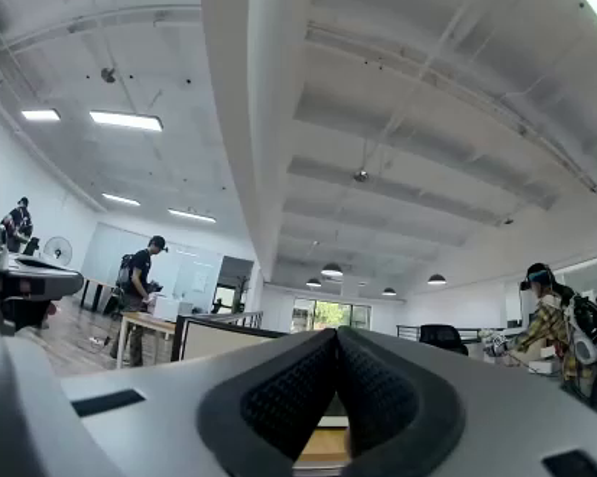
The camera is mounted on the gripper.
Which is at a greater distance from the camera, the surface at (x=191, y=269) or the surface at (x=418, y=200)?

the surface at (x=191, y=269)

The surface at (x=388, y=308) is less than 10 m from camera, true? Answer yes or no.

yes

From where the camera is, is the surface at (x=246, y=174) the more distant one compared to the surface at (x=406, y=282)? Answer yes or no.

no

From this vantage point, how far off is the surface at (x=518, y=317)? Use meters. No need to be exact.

3.7 m

